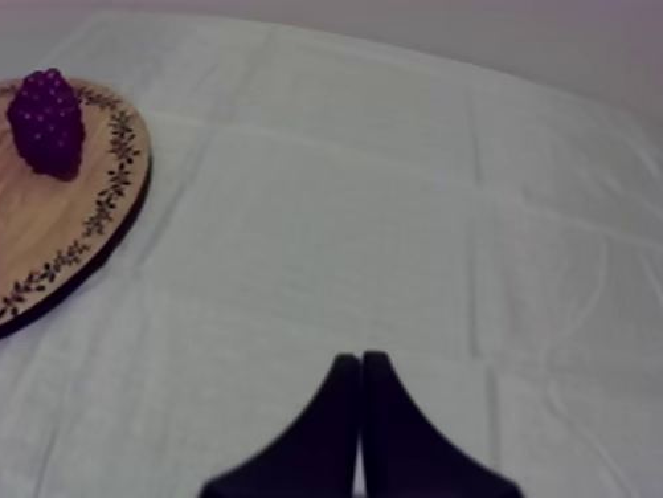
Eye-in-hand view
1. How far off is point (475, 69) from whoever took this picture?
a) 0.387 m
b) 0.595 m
b) 0.595 m
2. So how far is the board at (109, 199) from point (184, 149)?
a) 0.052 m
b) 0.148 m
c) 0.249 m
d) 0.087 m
d) 0.087 m
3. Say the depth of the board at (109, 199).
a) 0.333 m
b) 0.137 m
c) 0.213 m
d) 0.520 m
a) 0.333 m
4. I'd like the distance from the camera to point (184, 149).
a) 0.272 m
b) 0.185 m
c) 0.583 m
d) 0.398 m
d) 0.398 m
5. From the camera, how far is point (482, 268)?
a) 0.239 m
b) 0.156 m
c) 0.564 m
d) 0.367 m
d) 0.367 m
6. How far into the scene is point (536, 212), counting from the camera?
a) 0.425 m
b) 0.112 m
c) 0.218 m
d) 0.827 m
a) 0.425 m
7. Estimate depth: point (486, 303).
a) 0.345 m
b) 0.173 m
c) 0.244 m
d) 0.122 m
a) 0.345 m
